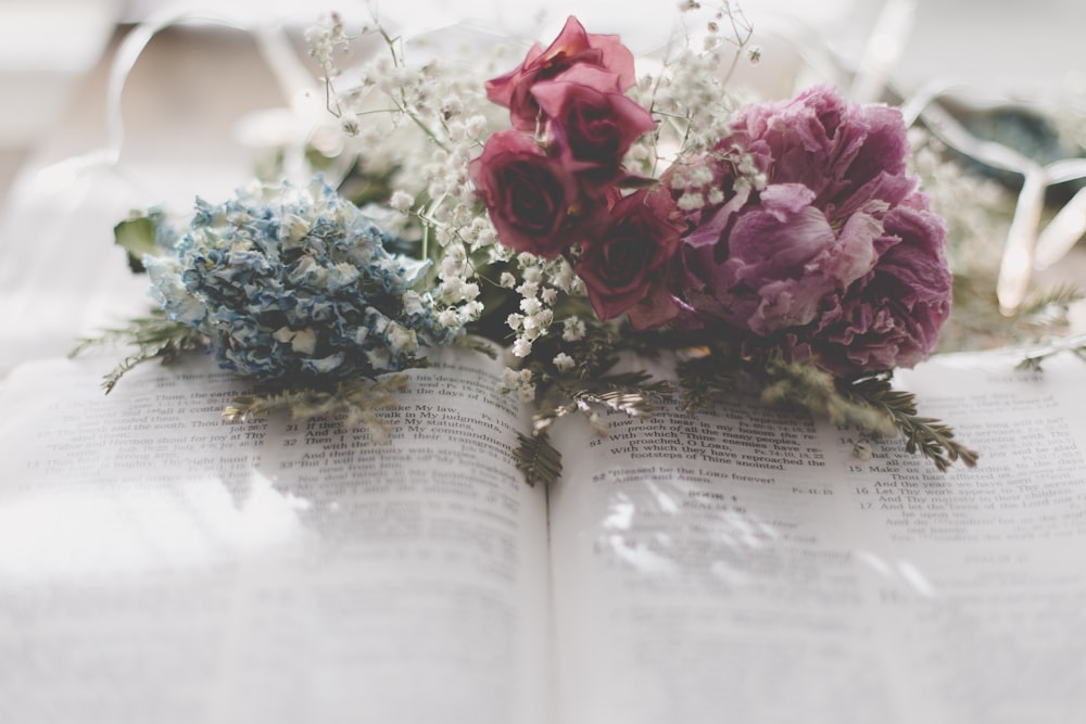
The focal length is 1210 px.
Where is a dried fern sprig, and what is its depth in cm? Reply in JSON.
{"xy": [327, 404], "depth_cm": 35.2}
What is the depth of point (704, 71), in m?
0.338
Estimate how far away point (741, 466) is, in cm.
35.8
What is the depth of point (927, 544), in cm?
34.0
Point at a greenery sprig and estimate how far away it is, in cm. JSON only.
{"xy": [824, 401], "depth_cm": 35.8}
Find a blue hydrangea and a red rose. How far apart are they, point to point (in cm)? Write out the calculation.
Blue hydrangea: pixel (293, 288), depth: about 35.1 cm
Red rose: pixel (557, 64), depth: about 33.4 cm
Offset in the image plane: about 9.8 cm
Depth offset = 35.1 - 33.4 = 1.7 cm
Distance = sqrt(offset in the image plane^2 + depth offset^2) = sqrt(9.8^2 + 1.7^2) = 9.9 cm
